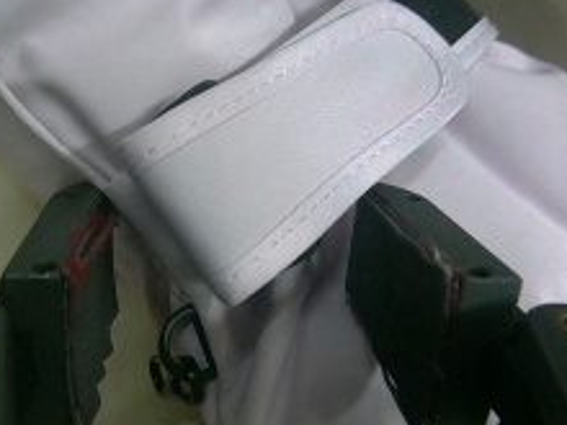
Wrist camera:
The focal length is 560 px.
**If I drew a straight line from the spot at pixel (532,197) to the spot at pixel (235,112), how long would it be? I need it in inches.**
about 2.7 in

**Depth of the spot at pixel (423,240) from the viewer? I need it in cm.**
about 7.6 cm

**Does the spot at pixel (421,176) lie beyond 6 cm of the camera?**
yes

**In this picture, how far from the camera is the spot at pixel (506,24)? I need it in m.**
about 0.157 m

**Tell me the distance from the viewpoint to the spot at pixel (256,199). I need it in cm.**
about 8.8 cm

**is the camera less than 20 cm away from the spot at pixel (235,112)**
yes

